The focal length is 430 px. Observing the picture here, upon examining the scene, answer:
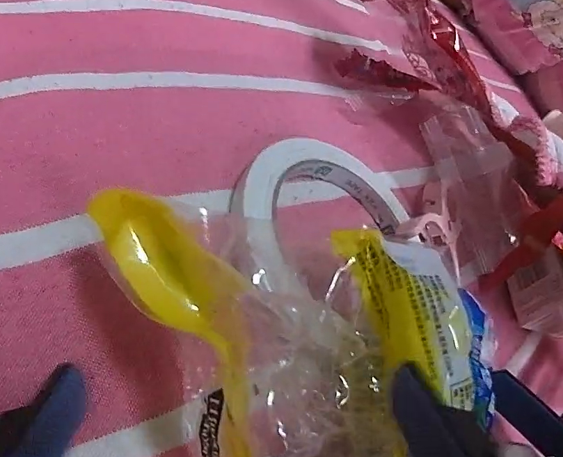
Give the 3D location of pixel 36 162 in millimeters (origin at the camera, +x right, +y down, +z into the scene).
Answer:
(-82, -24, 127)

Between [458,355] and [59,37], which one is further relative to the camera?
[59,37]

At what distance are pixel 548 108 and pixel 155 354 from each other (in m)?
0.756

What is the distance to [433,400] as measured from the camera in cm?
9.5

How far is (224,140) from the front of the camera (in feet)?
0.587

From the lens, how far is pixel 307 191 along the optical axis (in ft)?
0.624

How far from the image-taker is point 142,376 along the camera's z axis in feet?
0.369

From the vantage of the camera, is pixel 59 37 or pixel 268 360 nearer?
pixel 268 360

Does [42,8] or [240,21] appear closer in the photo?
[42,8]

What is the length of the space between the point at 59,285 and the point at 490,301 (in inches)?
9.32

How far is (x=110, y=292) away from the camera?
0.120 meters

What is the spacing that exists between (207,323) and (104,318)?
3.2 centimetres

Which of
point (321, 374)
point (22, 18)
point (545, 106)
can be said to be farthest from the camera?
point (545, 106)

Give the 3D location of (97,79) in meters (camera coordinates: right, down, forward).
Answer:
(-0.075, -0.063, 0.159)

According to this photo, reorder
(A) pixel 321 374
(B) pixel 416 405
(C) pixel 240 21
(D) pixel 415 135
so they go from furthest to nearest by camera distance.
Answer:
(D) pixel 415 135, (C) pixel 240 21, (A) pixel 321 374, (B) pixel 416 405

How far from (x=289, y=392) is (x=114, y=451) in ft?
0.168

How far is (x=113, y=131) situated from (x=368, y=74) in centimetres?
18.2

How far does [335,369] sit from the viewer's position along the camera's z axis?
0.402ft

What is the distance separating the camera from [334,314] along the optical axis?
13.2 cm

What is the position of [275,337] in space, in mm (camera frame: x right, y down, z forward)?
(-2, 31, 118)

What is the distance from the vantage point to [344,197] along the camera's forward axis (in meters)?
0.203

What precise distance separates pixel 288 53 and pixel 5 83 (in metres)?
0.169

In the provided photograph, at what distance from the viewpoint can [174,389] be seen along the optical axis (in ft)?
0.379
